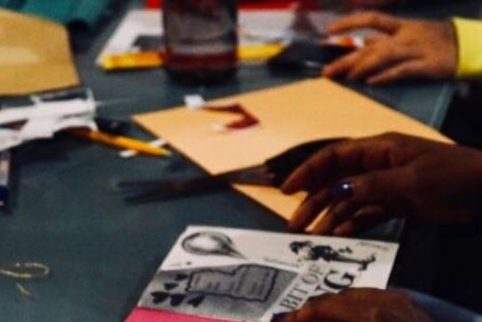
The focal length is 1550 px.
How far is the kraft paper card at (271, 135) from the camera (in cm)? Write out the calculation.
Edges: (132, 118), (447, 141)
Real size across the line of sight: about 29.5 cm
Size in the image = sqrt((447 - 132)^2 + (141 - 118)^2) = 316 px
Depth = focal length * real size / size in the image = 1550 * 29.5 / 316 = 144.7 cm
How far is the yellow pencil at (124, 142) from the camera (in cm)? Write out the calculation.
Edges: (64, 130), (170, 153)
Real size across the line of sight: about 10.0 cm
Size in the image = sqrt((170 - 64)^2 + (153 - 130)^2) = 108 px
Depth = focal length * real size / size in the image = 1550 * 10.0 / 108 = 143.5 cm
